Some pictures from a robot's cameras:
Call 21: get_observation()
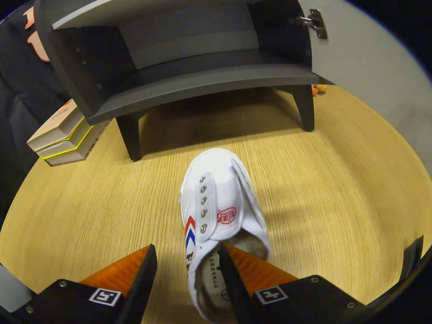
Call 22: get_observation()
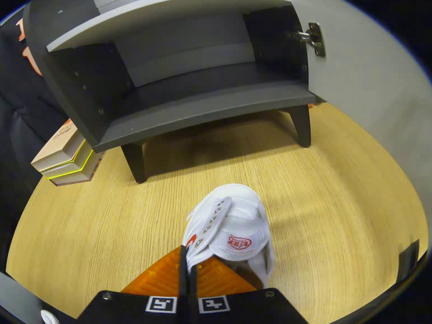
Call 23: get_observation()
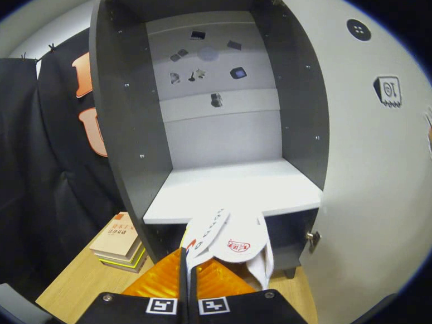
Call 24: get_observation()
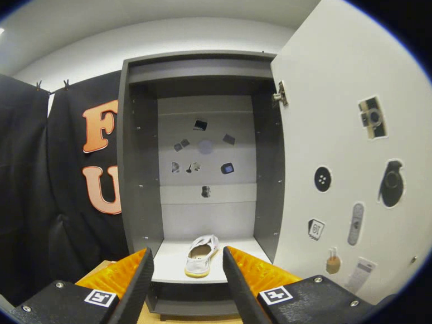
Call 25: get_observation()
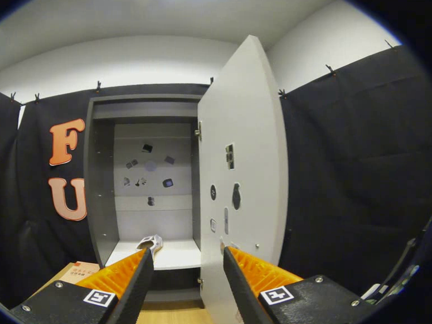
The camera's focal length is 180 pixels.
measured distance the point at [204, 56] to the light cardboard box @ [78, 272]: 213.1 cm
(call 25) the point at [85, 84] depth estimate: 102.4 cm
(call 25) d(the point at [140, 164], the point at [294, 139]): 98.6 cm
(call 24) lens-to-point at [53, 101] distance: 83.1 cm
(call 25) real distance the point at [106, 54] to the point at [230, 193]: 175.4 cm
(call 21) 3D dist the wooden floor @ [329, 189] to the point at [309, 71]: 19.4 cm
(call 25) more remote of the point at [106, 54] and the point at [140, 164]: The point at [106, 54]
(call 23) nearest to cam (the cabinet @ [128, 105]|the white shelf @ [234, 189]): The cabinet
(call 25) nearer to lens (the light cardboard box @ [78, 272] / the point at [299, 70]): The light cardboard box @ [78, 272]
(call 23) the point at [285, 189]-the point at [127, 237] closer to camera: The point at [285, 189]
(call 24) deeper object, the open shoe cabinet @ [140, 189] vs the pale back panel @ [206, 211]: The pale back panel
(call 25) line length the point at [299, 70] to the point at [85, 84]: 196.6 cm
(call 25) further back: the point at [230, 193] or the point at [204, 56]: The point at [204, 56]
